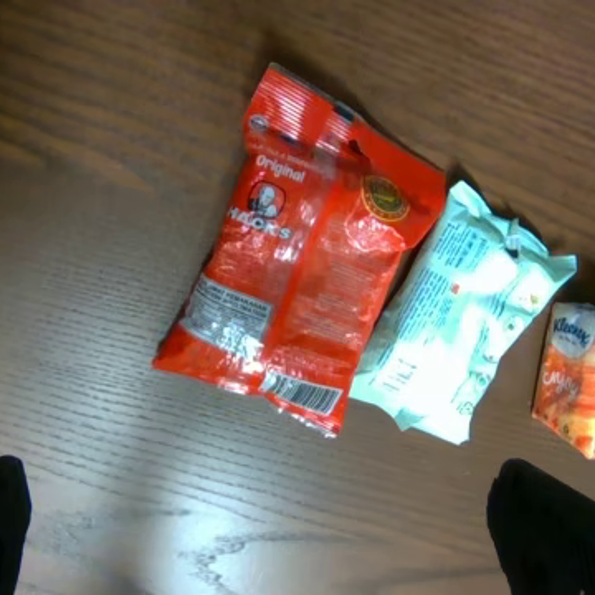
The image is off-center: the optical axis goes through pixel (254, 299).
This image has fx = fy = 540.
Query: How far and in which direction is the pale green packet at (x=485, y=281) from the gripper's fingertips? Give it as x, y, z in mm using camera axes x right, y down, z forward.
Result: 123, -42, 188
